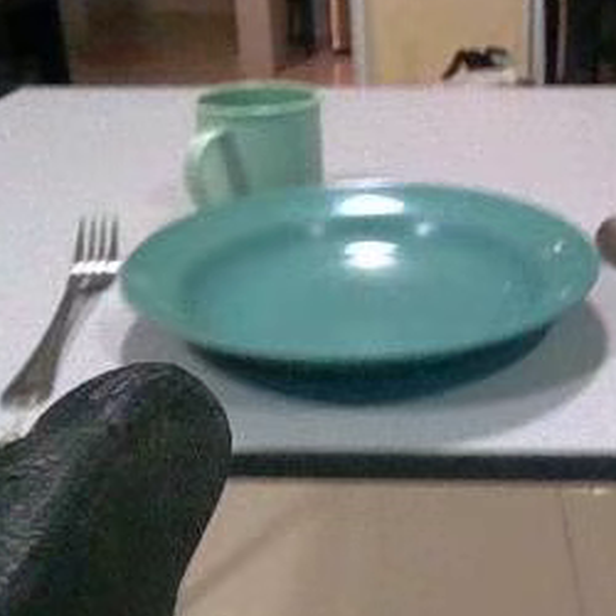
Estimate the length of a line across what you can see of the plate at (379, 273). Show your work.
Real span ≈ 21.4 cm
Opposite edges: (125, 291), (594, 258)
Apparent span = sqrt((594 - 125)^2 + (291 - 258)^2) = 470 px
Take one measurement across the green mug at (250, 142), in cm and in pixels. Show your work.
Real span ≈ 7.5 cm
Opposite edges: (189, 145), (319, 140)
Apparent span = sqrt((319 - 189)^2 + (145 - 140)^2) = 130 px
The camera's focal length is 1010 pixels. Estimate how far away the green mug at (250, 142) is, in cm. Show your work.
Depth = focal length * real span / apparent span = 1010 * 7.5 / 130 = 58.3 cm
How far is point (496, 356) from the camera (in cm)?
45.9
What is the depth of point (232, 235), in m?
0.514
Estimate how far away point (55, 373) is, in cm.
44.7
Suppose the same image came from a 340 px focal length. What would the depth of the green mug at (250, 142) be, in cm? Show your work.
Depth = focal length * real span / apparent span = 340 * 7.5 / 130 = 19.6 cm
